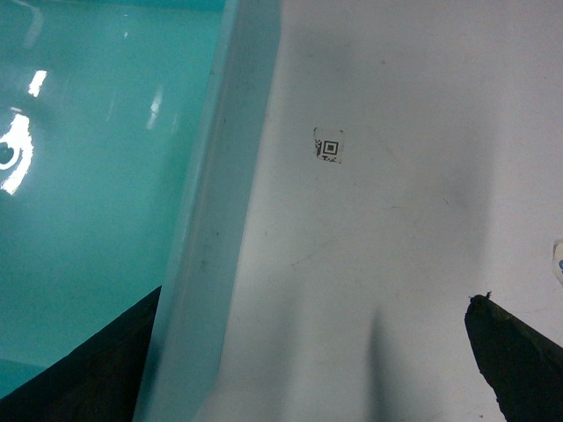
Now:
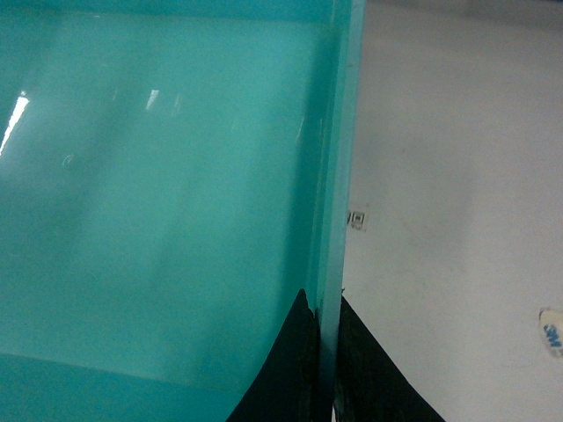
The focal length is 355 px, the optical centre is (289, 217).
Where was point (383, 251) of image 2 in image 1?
[364, 185]
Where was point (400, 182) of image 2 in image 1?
[381, 100]
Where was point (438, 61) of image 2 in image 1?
out of view
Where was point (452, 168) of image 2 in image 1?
[444, 79]
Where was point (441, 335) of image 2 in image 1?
[438, 281]
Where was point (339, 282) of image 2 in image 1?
moved
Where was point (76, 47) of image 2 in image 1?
out of view
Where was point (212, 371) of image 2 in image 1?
hidden
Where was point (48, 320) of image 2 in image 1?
out of view
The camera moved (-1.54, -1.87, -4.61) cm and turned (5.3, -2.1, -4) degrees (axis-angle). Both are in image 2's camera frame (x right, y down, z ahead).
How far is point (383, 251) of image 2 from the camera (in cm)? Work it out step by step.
In image 1: (364, 185)
Lens distortion: small
Corrected for the turn = (364, 185) rotated by (-5.3, 2.1, 4) degrees = (378, 224)
Disparity in y = 224 - 251 = -27 px
Pixels from centre = 224 - 217 = 7 px
Depth = (focal length * move down - pixels from centre * move ahead) / disparity = (355 * (-1.87) - 7 * (-4.61)) / (-27) = (-663.85 - (-32.27)) / (-27) = -631.58 / (-27) = 23.4 cm
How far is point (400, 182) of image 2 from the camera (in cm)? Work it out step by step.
In image 1: (381, 100)
Lens distortion: small
Corrected for the turn = (381, 100) rotated by (-5.3, 2.1, 4) degrees = (399, 141)
Disparity in y = 141 - 182 = -41 px
Pixels from centre = 141 - 217 = -76 px
Depth = (focal length * move down - pixels from centre * move ahead) / disparity = (355 * (-1.87) - (-76) * (-4.61)) / (-41) = (-663.85 - 350.36) / (-41) = -1014.21 / (-41) = 24.7 cm
